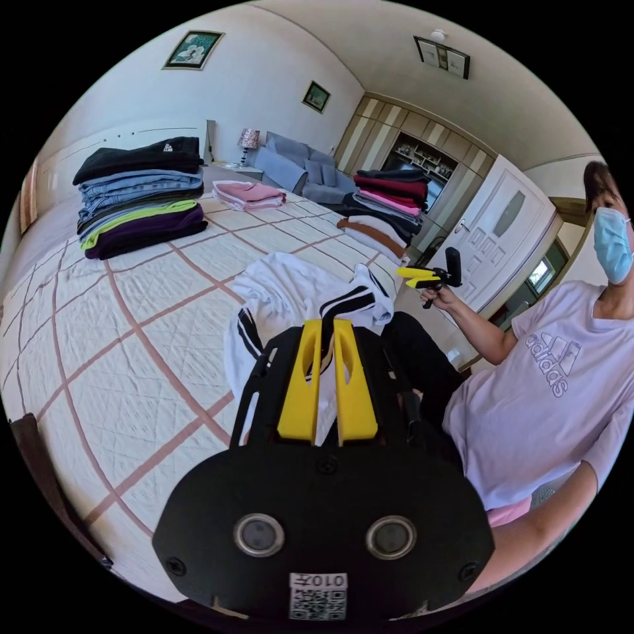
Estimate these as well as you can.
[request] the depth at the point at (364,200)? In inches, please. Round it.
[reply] 30 inches.
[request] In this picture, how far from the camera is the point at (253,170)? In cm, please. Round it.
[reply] 186 centimetres.
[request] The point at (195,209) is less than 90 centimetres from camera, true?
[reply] Yes.
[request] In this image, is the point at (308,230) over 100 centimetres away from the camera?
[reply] No.
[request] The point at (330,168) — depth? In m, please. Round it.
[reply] 2.98 metres.
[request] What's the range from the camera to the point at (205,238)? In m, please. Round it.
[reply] 0.49 metres.
